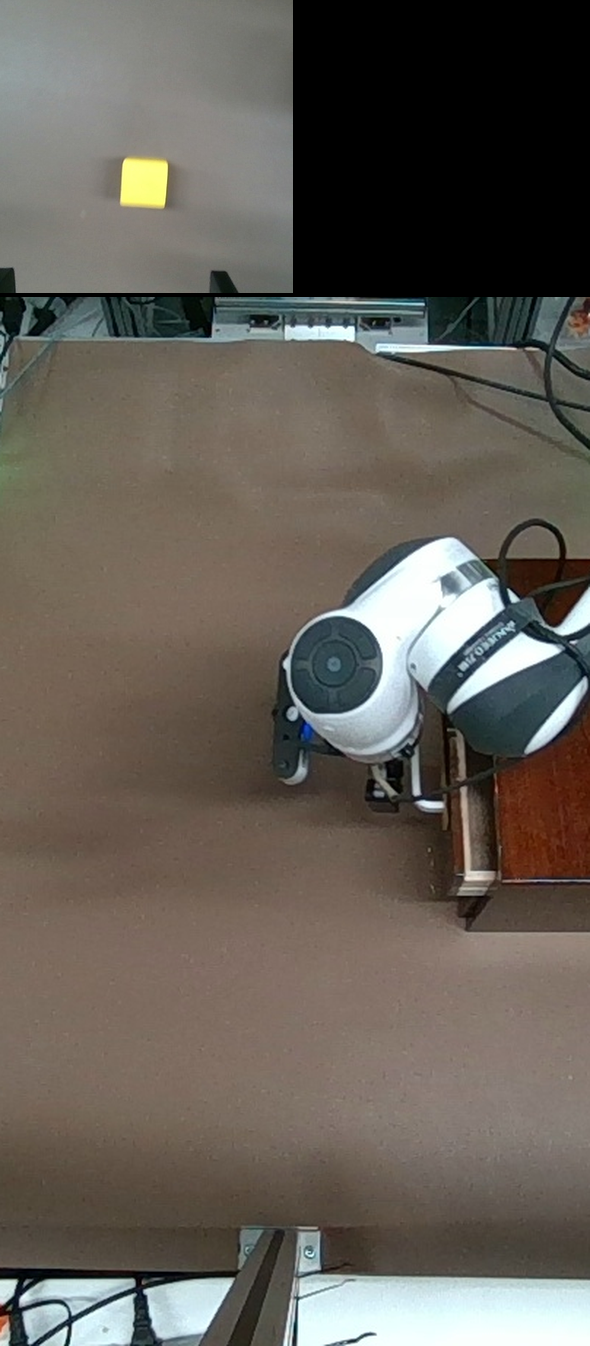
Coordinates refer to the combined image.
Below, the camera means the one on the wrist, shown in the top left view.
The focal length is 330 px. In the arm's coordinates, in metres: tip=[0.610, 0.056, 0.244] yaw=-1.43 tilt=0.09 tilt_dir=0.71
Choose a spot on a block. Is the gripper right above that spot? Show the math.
Block: at (144, 182)
Where the gripper would land: (135, 205)
Error right in the picture ≈ 0.011 m
Error up in the picture ≈ 0.025 m
Picture right, in the arm's axes = (cos(yaw), sin(yaw)) = (cos(-1.43), sin(-1.43)) = (0.140, -0.990)
Picture up, in the arm's axes = (-sin(yaw), cos(yaw)) = (0.990, 0.140)
Move = error right × picture right + error up × picture up = 0.011 × (0.140, -0.990) + 0.025 × (0.990, 0.140) = (0.026, -0.007) m
New position = tip + move = (0.610, 0.056) + (0.026, -0.007) = (0.636, 0.049) m
Length of the move = √(0.026² + (-0.007)²) = 0.027 m
Lined up (within 0.02 m)? 0.027 ≥ 0.02, so no
